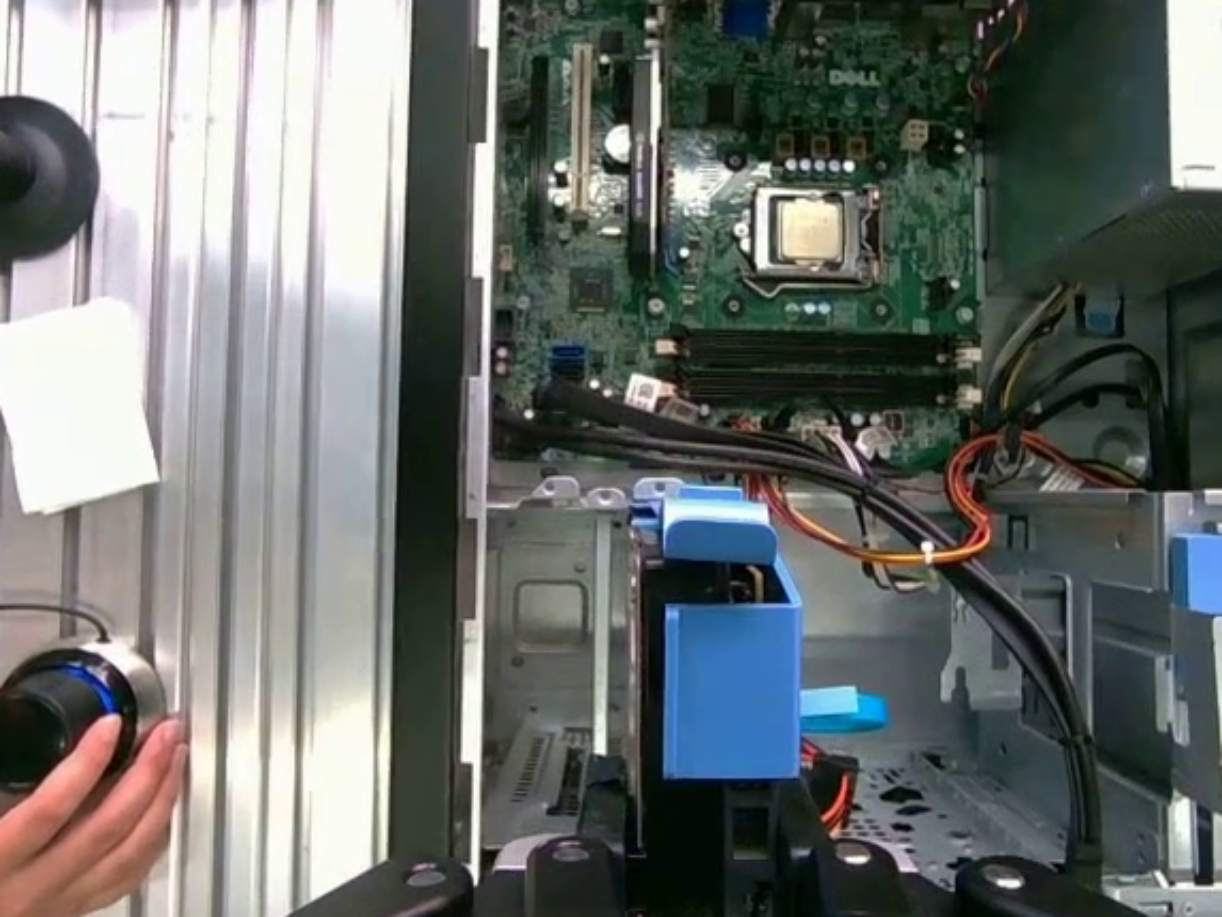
estimated width of the white paper - 2.7 inches
the white paper major axis length - 3.8 inches
Euclidean distance the green main board at (849, 75) to the white paper at (67, 374) - 16.8 inches
